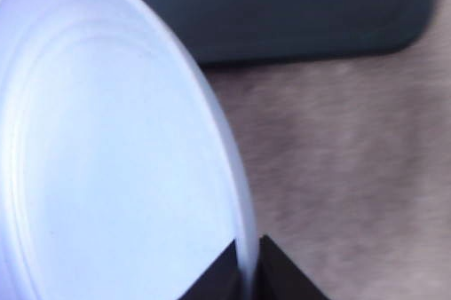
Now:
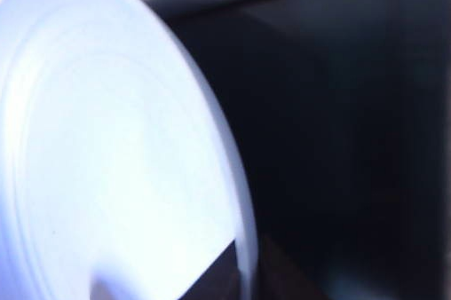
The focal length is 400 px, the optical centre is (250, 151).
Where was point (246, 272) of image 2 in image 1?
moved
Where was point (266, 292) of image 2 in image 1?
on the gripper
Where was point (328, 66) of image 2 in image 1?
out of view
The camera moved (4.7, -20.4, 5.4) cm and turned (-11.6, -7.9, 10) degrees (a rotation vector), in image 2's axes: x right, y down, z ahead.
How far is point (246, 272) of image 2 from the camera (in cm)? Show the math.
Match in image 1: it moved, so can't triangulate
Depth by eye ≈ 10.1 cm
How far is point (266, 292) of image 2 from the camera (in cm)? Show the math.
Match in image 1: it moves with the camera, so can't triangulate
Depth by eye ≈ 9.4 cm
